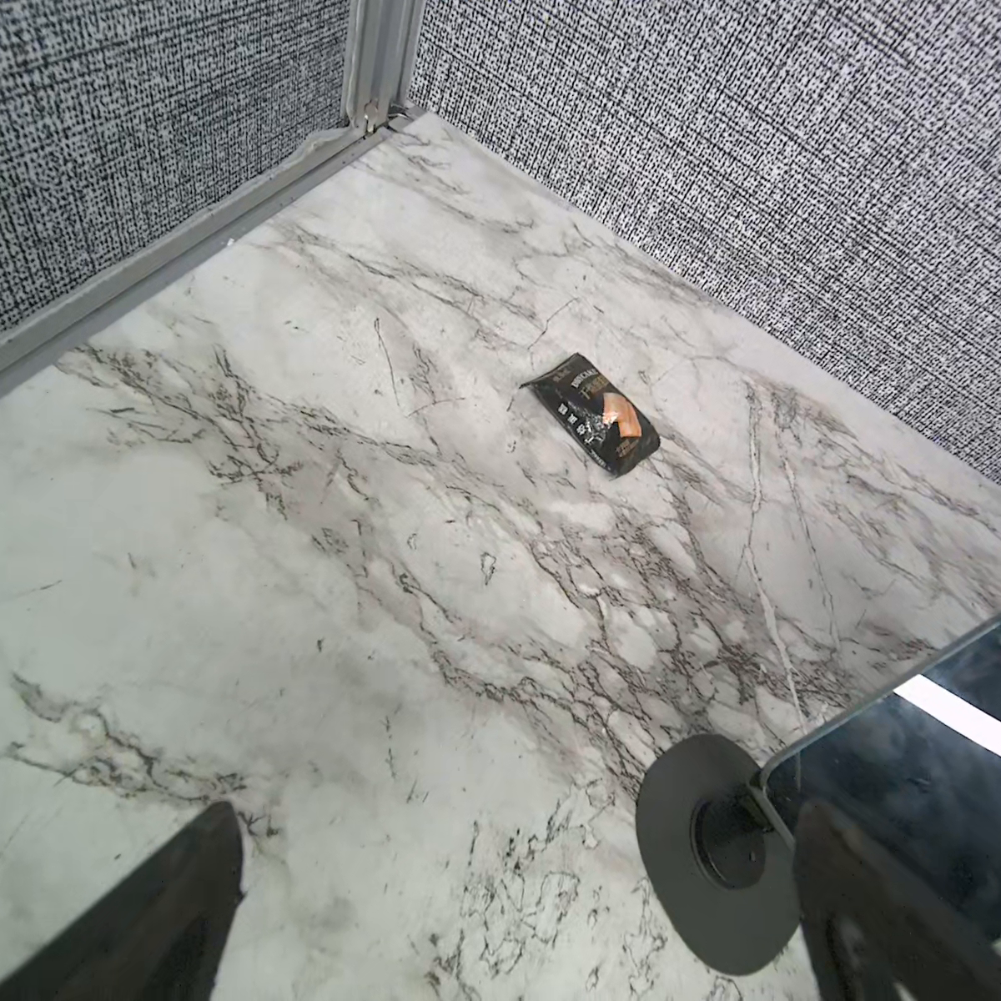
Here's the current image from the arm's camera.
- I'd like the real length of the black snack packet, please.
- 7.1 centimetres
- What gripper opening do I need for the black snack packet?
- 3.8 centimetres
